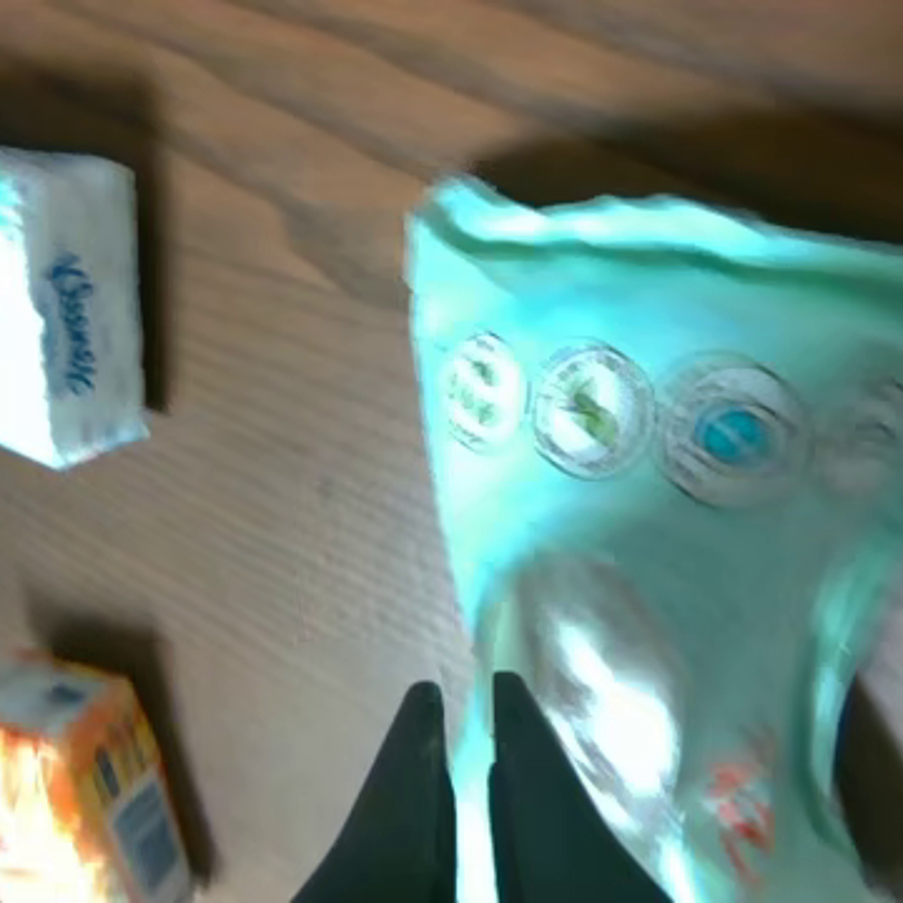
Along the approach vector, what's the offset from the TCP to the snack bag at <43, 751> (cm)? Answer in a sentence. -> The approach depth from the fingertips to the snack bag at <43, 751> is about 6.1 cm.
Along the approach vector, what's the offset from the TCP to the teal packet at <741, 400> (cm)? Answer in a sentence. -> The approach depth from the fingertips to the teal packet at <741, 400> is about 1.6 cm.
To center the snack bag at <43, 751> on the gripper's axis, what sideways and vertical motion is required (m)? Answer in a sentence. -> Aligning the claw with the snack bag at <43, 751> in the gripper's frame takes 0.088 m to the left and 0.063 m down.
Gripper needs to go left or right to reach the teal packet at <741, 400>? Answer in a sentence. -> Compared with the jaws, the teal packet at <741, 400> is off to the right.
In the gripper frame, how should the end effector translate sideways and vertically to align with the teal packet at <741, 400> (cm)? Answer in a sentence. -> Aligning the claw with the teal packet at <741, 400> in the gripper's frame takes 3.4 cm to the right and 3.7 cm up.
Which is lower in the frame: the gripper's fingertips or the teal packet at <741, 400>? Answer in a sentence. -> In the frame, the gripper's fingertips appear lower than the teal packet at <741, 400>.
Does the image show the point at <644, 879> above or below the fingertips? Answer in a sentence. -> The point at <644, 879> appears below the fingertips in the image.
